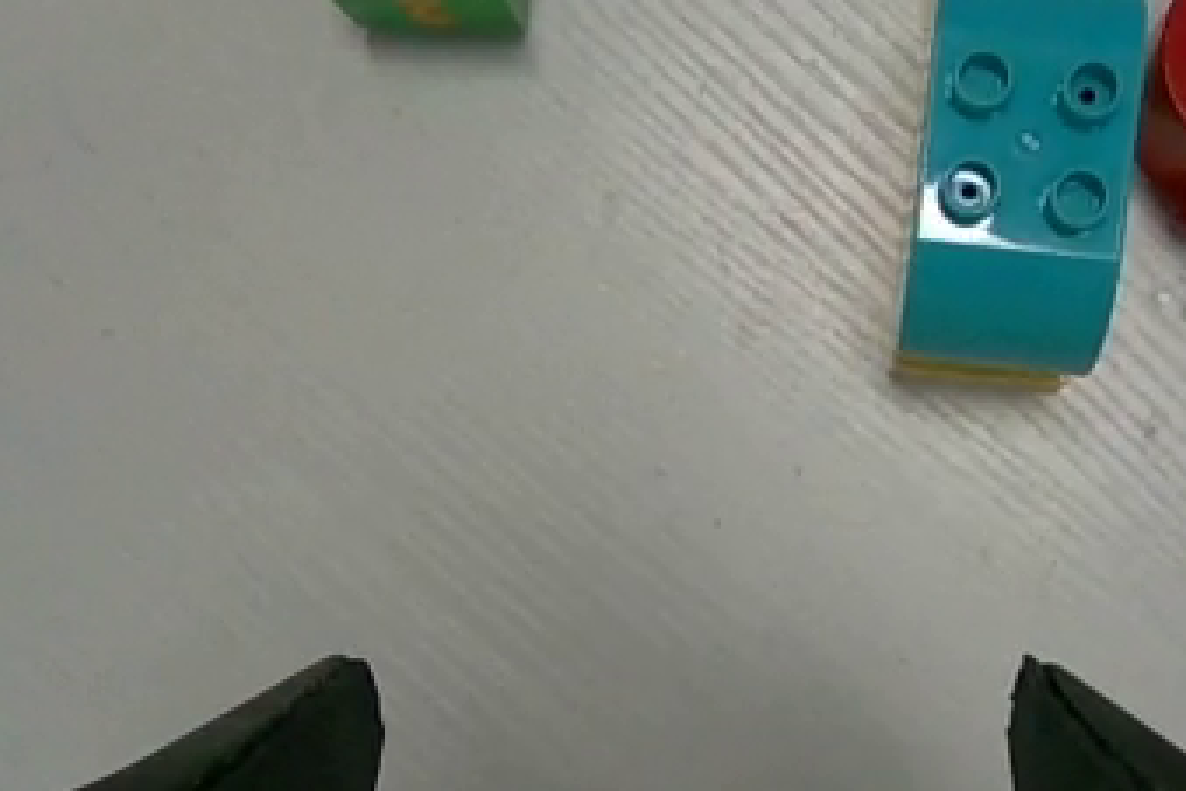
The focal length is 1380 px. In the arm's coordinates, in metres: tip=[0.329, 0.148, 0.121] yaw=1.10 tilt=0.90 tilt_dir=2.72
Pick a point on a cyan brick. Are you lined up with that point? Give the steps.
Cyan brick: at (1023, 176)
Where the gripper would land, going straight down: (748, 636)
Error right in the picture ~ 0.044 m
Error up in the picture ~ 0.072 m
Picture right, in the arm's axes = (cos(yaw), sin(yaw)) = (cos(1.10), sin(1.10)) = (0.454, 0.891)
Picture up, in the arm's axes = (-sin(yaw), cos(yaw)) = (-0.891, 0.454)
Move = error right * picture right + error up * picture up = 0.044 * (0.454, 0.891) + 0.072 * (-0.891, 0.454) = (-0.044, 0.072) m
Target = tip + move = (0.329, 0.148) + (-0.044, 0.072) = (0.285, 0.220) m
Distance to move = sqrt((-0.044)**2 + 0.072**2) = 0.084 m
Lined up (within 0.02 m)? 0.084 >= 0.02, so no
